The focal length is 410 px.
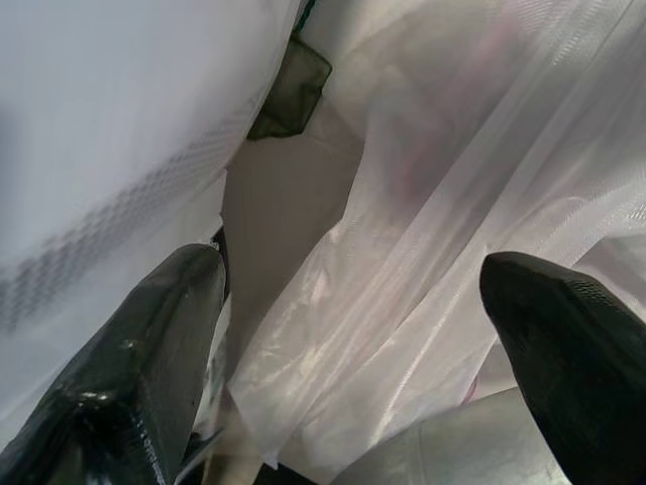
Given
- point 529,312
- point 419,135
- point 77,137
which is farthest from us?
point 419,135

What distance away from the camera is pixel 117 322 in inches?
2.57

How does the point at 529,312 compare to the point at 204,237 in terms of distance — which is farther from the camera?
the point at 204,237

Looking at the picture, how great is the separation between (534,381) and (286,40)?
25.8cm

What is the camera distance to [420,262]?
34.2 centimetres

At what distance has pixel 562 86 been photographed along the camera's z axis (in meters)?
0.265

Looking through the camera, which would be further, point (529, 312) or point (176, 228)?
point (176, 228)

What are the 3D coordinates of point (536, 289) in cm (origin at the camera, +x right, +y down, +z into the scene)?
(4.0, 0.9, 7.7)

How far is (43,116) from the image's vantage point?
10.0 cm

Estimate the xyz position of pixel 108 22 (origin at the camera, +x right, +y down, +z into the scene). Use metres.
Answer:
(-0.058, -0.058, 0.108)

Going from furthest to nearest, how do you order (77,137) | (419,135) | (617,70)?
(419,135) > (617,70) > (77,137)

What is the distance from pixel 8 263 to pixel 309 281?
1.107 feet

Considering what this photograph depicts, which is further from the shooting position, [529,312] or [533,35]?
[533,35]

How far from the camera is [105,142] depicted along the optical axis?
128mm

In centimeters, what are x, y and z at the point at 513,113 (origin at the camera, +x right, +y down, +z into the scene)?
(12.9, -8.7, 27.9)

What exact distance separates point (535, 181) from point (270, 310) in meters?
0.331

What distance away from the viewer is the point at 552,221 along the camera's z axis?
0.290 meters

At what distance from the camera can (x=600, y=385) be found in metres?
0.062

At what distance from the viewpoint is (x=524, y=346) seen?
0.082 m

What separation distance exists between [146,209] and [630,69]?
0.974 ft

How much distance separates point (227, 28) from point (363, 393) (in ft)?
1.202

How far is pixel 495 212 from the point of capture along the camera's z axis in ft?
0.991

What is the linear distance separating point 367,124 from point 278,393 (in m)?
0.346
